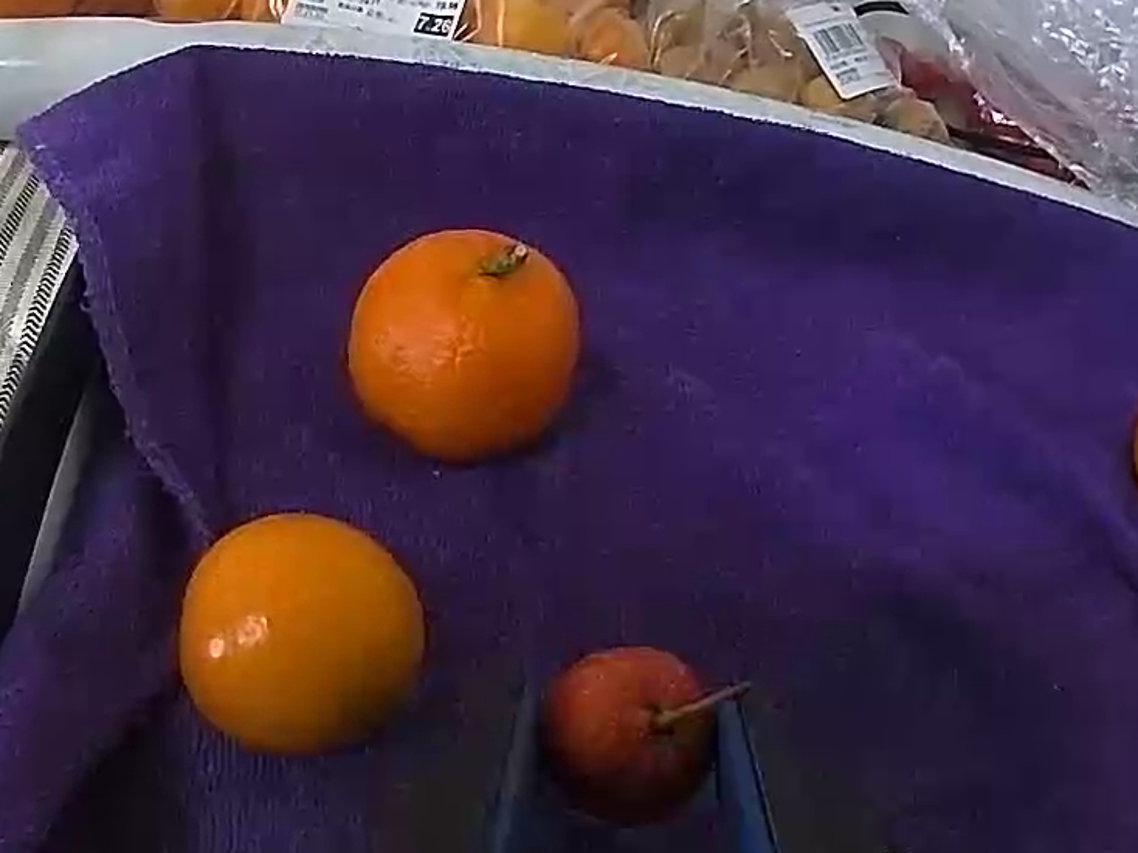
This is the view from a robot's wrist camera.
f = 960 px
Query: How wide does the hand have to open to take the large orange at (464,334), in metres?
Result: About 0.040 metres.
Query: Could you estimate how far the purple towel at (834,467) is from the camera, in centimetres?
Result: About 20.1 centimetres.
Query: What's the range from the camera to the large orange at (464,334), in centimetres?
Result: About 15.5 centimetres.
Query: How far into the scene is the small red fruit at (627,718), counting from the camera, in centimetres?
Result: About 11.0 centimetres.
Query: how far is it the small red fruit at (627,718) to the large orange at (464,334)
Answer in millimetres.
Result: About 74 millimetres.
